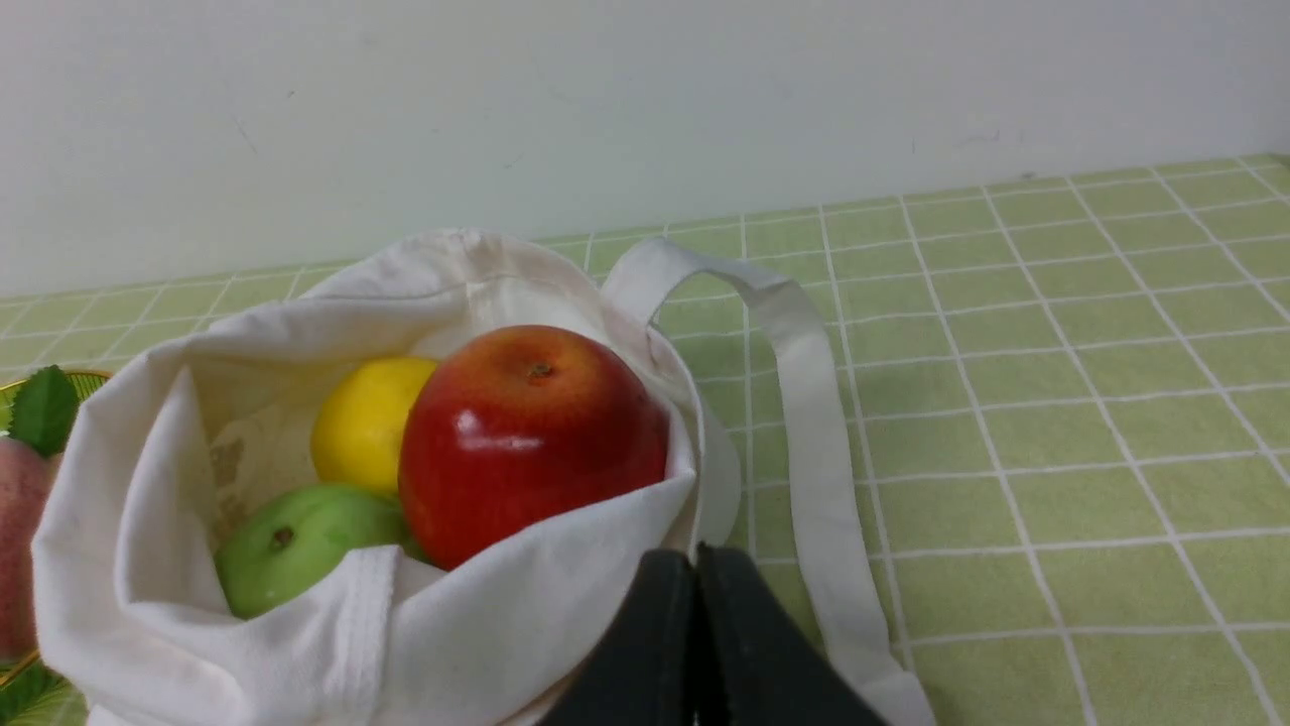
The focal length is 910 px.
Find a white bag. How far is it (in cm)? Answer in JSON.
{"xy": [409, 643], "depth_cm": 21.5}
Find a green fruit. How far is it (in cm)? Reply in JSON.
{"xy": [325, 520], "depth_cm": 27.1}
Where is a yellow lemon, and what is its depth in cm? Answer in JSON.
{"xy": [356, 442], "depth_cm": 30.3}
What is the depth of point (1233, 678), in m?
0.28
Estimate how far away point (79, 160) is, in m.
0.58
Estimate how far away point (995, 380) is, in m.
0.41
